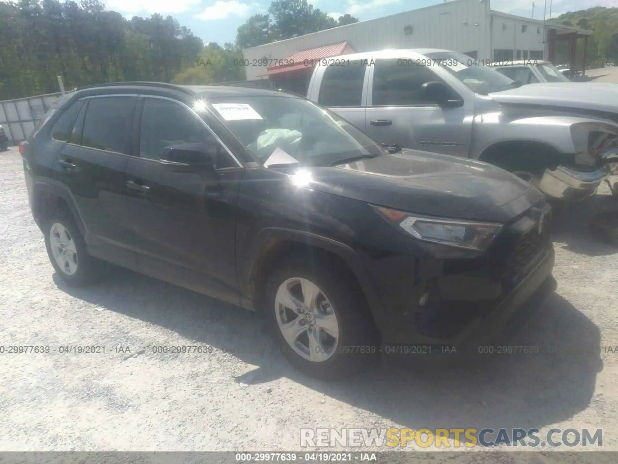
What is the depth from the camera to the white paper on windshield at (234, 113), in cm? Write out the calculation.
Edges: (212, 104), (263, 118)
Real size across the view ≈ 38.8 cm
Size in the image = sqrt((263 - 212)^2 + (118 - 104)^2) = 53 px
Focal length ≈ 500 px
Distance = focal length * real size / size in the image = 500 * 38.8 / 53 = 366.0 cm
